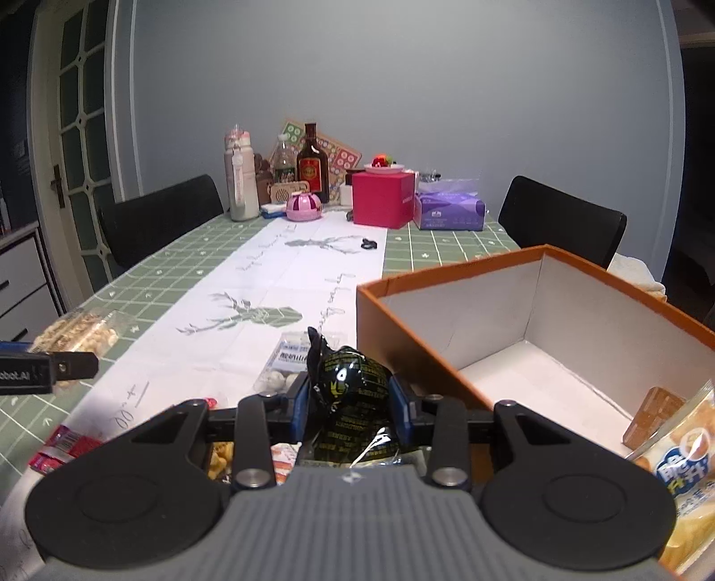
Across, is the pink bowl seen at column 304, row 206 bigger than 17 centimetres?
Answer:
No
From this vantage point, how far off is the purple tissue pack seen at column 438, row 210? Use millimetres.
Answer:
Around 694 millimetres
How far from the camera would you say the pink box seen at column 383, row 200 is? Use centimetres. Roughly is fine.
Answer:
Around 71 centimetres
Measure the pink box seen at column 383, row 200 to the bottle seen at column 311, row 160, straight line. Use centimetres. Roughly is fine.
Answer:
Around 36 centimetres
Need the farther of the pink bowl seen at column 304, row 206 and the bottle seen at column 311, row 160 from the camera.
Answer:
The bottle
